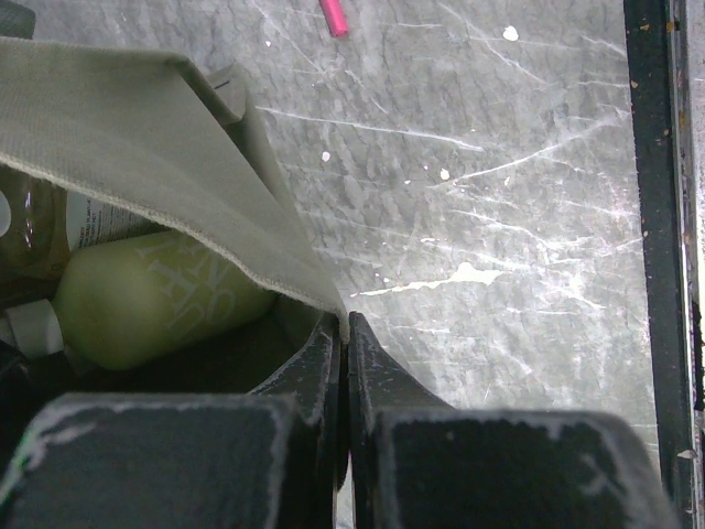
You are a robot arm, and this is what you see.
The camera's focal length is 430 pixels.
> Find the distance between the yellow-green bottle seen at (155, 299) and the camera. (Unit: cm) A rough figure will do.
25 cm
> Between the surface at (243, 333) and the yellow-green bottle seen at (155, 299), what's the distance in cm? A rough figure will do.
9 cm
> Give the 3D distance separating the surface at (668, 58) and the surface at (610, 100). (Unit: cm) A rough figure will do.
5 cm
